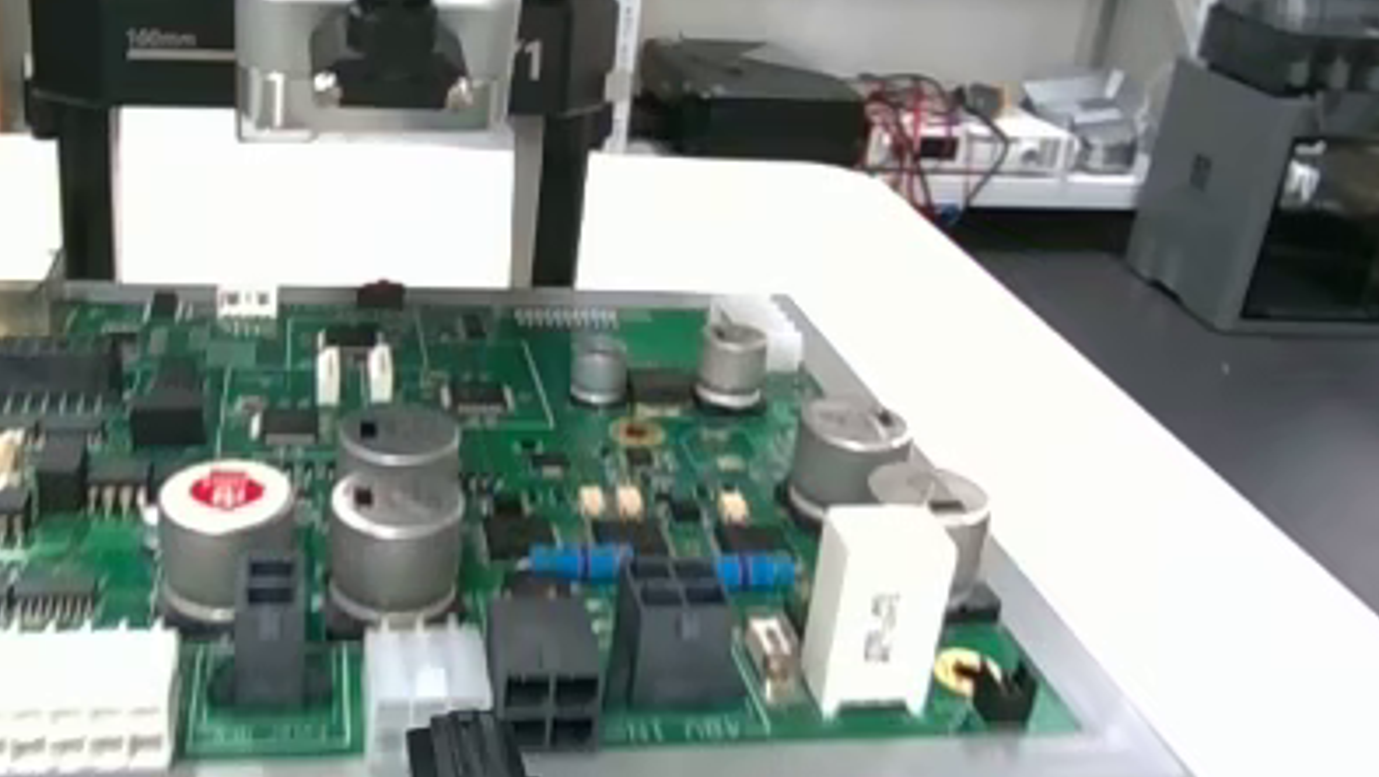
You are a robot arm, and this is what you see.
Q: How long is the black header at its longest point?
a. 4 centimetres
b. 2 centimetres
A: b. 2 centimetres
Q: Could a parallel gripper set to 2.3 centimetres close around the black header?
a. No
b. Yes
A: b. Yes
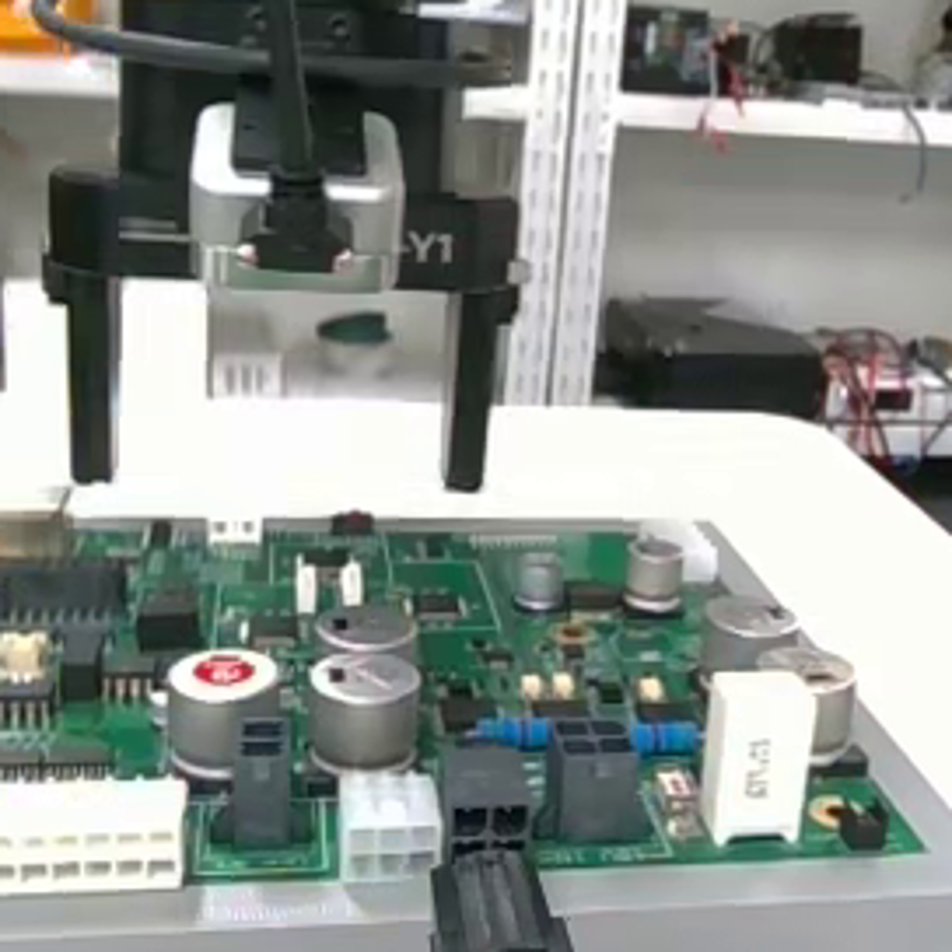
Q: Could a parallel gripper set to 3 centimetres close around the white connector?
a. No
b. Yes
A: b. Yes
